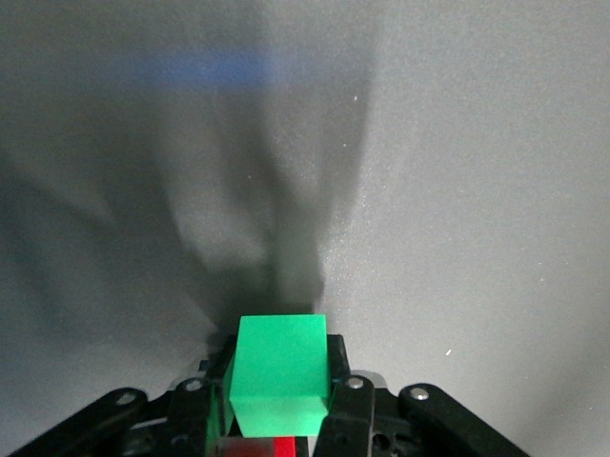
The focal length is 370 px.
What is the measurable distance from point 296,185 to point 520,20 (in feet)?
0.27

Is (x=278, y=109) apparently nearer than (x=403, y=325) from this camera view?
Yes

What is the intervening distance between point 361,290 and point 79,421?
4.29 inches

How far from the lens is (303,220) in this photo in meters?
0.14

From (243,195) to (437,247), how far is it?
8.3 centimetres

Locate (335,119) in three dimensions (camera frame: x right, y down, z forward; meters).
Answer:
(0.009, -0.035, 0.115)

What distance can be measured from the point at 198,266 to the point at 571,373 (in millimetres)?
243

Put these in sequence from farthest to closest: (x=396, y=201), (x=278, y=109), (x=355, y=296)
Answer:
(x=355, y=296)
(x=396, y=201)
(x=278, y=109)

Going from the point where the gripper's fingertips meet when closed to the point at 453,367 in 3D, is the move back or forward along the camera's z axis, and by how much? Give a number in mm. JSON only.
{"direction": "forward", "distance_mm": 45}

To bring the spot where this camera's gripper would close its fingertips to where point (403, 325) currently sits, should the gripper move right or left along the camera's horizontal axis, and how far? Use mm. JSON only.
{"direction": "right", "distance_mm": 57}

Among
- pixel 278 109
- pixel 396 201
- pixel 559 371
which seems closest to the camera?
pixel 278 109

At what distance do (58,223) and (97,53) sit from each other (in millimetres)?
59

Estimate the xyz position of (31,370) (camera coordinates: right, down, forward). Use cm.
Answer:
(-12.2, 6.1, 16.2)

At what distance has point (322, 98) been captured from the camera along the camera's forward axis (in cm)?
11.1

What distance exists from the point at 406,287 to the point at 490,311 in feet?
0.18

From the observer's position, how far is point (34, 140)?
10.6 centimetres

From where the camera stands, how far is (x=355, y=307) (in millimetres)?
168

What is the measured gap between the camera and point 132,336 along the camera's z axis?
0.519ft

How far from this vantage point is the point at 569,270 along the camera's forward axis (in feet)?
0.57

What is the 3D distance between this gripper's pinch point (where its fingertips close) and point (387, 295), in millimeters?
57

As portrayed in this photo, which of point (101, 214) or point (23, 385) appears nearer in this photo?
point (101, 214)

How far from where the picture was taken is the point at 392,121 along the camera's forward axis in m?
0.12

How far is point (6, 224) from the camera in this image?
0.394 feet

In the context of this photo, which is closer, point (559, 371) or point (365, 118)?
point (365, 118)

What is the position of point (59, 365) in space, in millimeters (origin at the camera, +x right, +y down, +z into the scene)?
(-110, 59, 162)

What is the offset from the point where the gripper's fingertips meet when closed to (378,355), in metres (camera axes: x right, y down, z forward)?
(0.047, 0.002, 0.028)

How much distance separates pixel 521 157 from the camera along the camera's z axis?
0.438 feet
